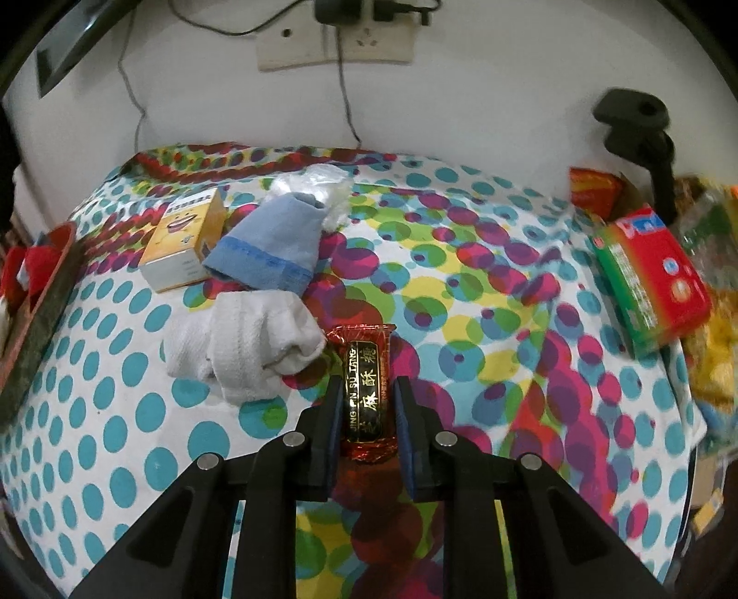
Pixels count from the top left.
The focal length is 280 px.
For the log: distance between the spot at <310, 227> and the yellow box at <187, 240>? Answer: Approximately 0.085 metres.
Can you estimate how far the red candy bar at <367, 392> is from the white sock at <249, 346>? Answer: Approximately 0.049 metres.
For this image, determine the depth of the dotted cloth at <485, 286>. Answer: Approximately 0.167 metres.
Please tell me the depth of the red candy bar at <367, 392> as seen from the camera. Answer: Approximately 0.109 metres.
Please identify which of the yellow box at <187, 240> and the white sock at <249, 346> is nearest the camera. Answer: The white sock.
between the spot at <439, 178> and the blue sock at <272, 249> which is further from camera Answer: The spot at <439, 178>.
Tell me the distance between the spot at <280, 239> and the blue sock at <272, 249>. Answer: Approximately 0.007 metres.
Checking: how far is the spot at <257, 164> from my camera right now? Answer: Approximately 0.284 metres.
